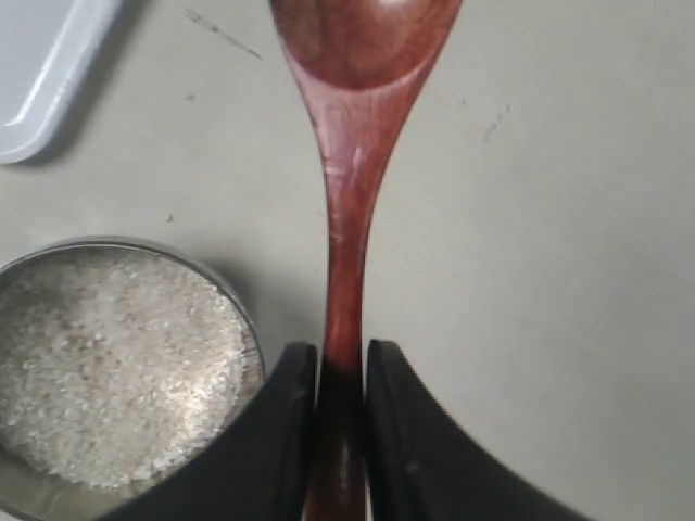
Relative to the camera, the point at (152, 55) sits at a depth of 276 mm.
Relative to the camera, the spoon seen at (351, 174) sits at a depth of 100 mm.
Relative to the camera, the tray seen at (45, 65) sits at a depth of 266 mm.
Relative to the camera, the point at (422, 373) sits at a depth of 343 mm.
Relative to the camera, the point at (608, 471) sits at a depth of 387 mm.
Relative to the camera, the point at (683, 114) sits at a depth of 348 mm.
Between the point at (684, 181) and the point at (238, 351), the one closer to the camera is the point at (238, 351).
From the look of it, the point at (406, 230) is 323 mm from the camera.
